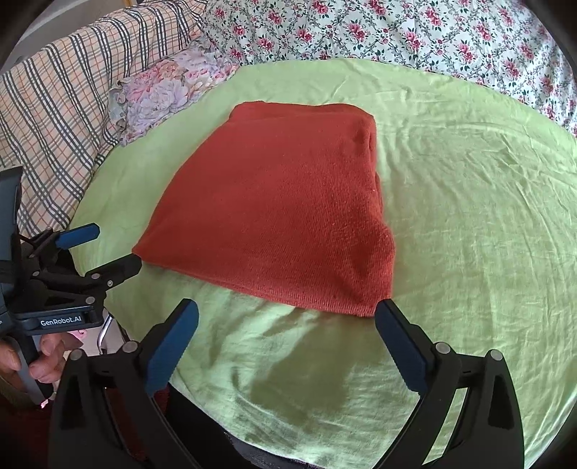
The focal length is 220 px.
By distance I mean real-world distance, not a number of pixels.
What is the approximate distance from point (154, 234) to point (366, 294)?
0.667ft

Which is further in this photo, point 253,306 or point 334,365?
point 253,306

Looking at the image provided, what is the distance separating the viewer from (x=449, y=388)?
0.043m

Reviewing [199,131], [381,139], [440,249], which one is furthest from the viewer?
[199,131]

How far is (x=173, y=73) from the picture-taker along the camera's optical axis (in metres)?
0.497

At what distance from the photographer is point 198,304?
18.0cm

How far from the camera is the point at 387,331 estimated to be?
0.093m

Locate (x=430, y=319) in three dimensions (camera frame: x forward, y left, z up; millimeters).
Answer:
(119, -97, -55)

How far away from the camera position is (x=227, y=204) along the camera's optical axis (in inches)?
7.69

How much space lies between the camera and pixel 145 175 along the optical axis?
13.59 inches

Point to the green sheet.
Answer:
[468, 216]

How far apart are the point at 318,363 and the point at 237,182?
172 millimetres

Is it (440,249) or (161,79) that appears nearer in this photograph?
(440,249)

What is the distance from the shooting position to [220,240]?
6.97 inches

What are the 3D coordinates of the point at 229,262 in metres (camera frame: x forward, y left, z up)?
(0.165, 0.043, -0.019)

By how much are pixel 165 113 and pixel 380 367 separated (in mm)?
777

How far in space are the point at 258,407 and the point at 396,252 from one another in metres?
0.161

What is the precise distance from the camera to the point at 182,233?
19.0 centimetres
